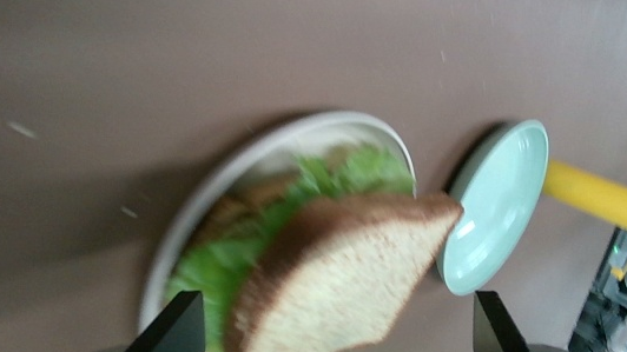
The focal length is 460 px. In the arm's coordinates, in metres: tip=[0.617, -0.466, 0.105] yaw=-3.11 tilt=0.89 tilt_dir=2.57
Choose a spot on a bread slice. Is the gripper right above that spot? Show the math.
Bread slice: at (327, 292)
Where the gripper would land: (187, 169)
Gap right in the image ≈ 0.019 m
Gap up in the image ≈ -0.043 m
Image right, in the arm's axes = (cos(yaw), sin(yaw)) = (cos(-3.11), sin(-3.11)) = (-1.000, -0.032)
Image up, in the arm's axes = (-sin(yaw), cos(yaw)) = (0.032, -1.000)
Move = gap right × image right + gap up × image up = 0.019 × (-1.000, -0.032) + (-0.043) × (0.032, -1.000) = (-0.020, 0.042) m
Target = tip + move = (0.617, -0.466) + (-0.020, 0.042) = (0.597, -0.424) m
Distance to move = √((-0.020)² + 0.042²) = 0.047 m
Lined up (within 0.02 m)? 0.047 ≥ 0.02, so no
